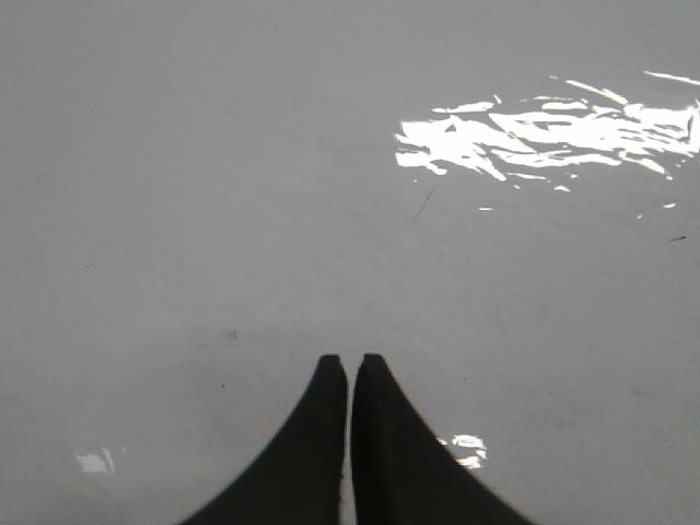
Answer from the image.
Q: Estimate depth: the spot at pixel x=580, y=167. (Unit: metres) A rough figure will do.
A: ~0.20 metres
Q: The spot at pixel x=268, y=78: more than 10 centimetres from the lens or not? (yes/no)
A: Yes
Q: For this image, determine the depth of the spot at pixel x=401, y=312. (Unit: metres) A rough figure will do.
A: ~0.19 metres
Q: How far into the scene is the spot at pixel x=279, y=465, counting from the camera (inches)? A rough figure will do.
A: ~3 inches
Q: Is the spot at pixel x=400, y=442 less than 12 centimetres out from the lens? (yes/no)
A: Yes
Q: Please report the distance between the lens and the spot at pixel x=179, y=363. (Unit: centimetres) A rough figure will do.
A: ~19 centimetres
